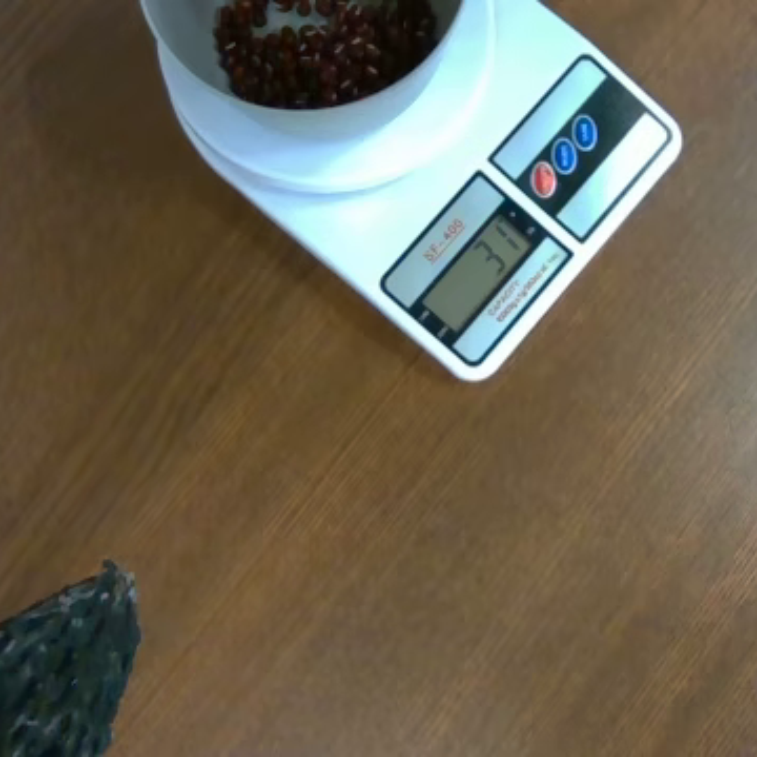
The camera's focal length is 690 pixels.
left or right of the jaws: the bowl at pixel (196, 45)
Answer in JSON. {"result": "left"}
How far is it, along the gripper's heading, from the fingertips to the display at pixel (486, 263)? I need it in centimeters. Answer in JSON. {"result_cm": 22}
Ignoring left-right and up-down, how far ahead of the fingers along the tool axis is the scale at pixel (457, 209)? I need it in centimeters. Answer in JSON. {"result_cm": 23}
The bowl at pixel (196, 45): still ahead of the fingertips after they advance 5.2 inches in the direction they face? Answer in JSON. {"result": true}
